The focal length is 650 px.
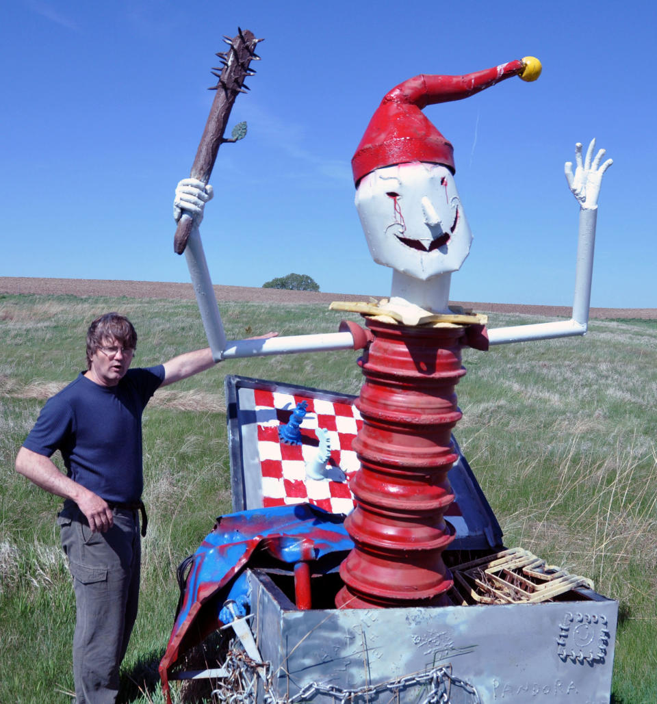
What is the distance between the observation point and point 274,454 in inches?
127

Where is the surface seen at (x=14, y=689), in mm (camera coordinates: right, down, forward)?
(-1313, 1412, 2701)

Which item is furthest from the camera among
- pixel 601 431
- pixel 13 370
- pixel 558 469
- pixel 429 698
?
pixel 13 370

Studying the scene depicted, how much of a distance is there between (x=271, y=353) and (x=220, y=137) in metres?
0.84

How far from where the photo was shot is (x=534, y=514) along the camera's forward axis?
4543 mm

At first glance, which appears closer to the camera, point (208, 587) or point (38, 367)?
point (208, 587)

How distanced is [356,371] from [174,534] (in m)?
6.81

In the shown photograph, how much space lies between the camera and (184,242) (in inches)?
85.8

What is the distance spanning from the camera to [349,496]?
3.18 meters

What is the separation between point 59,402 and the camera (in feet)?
8.31

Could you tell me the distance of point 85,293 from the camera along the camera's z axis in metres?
35.2

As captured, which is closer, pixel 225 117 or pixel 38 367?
pixel 225 117

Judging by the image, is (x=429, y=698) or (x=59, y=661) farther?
(x=59, y=661)

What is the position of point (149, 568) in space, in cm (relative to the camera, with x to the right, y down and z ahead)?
(-105, 126, 378)

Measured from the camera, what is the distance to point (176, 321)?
58.4 feet

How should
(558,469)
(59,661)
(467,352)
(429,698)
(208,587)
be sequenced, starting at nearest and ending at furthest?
(429,698) → (208,587) → (59,661) → (558,469) → (467,352)

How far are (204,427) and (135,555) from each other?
4.07 meters

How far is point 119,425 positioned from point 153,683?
1.19 metres

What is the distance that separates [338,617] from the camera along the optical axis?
74.1 inches

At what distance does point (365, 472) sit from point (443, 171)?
1068mm

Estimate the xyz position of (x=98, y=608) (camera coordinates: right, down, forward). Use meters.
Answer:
(-0.91, 1.02, 2.57)

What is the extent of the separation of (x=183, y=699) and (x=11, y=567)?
5.03 ft

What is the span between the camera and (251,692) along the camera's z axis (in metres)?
2.06
